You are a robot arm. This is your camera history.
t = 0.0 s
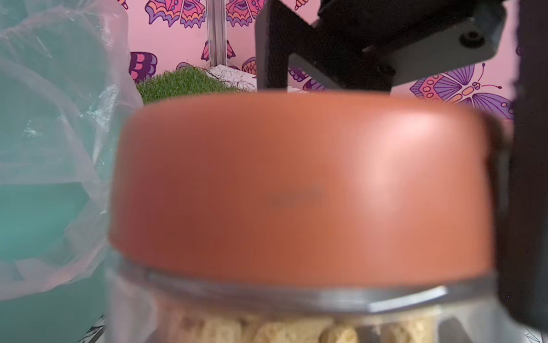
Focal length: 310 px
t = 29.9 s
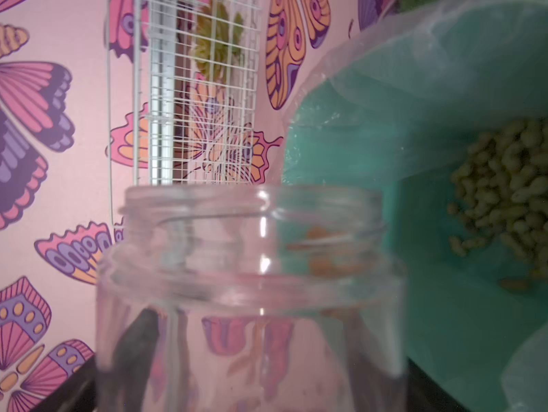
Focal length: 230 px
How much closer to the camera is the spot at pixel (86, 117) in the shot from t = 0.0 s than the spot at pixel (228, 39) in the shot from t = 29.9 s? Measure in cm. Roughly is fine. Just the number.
12
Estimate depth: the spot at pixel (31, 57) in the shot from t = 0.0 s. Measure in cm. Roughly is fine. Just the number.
18
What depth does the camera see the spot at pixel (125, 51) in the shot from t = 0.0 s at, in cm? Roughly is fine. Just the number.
24
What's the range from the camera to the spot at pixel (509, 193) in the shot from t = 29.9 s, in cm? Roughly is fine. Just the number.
29
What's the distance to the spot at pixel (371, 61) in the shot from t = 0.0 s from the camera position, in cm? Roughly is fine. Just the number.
13
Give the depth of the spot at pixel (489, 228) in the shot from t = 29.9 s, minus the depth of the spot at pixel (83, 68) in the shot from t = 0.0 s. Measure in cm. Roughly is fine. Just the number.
11
